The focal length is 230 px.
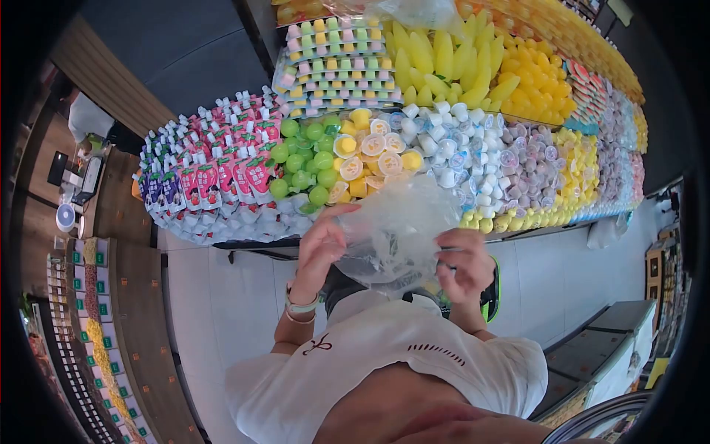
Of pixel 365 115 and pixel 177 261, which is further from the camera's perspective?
pixel 177 261

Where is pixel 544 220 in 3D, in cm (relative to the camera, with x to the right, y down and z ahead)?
(68.9, 0.8, 60.4)

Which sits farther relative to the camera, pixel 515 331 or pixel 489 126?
pixel 515 331

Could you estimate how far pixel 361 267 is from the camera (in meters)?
0.291

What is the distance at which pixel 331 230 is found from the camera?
0.947ft

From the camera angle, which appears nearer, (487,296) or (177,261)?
(487,296)

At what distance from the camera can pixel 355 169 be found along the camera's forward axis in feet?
1.674

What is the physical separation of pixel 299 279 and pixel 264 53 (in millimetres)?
495

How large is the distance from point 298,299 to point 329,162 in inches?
12.29

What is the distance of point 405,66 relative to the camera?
0.411m

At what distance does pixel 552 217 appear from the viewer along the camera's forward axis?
590 millimetres

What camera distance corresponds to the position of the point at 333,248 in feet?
0.923

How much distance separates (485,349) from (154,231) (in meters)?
2.466

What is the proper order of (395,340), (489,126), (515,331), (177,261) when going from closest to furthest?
(395,340) < (489,126) < (515,331) < (177,261)

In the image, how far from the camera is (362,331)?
0.942 ft

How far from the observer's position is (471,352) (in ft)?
0.726

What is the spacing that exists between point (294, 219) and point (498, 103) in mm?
625

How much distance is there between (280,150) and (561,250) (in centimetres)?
231.1

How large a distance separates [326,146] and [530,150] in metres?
0.599

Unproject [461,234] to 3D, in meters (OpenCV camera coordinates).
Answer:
(0.122, 0.019, 0.235)

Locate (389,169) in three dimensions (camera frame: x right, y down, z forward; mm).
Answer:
(81, -111, 507)

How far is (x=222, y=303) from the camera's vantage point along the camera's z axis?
1.390m

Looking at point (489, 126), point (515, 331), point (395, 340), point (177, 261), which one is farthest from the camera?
point (177, 261)
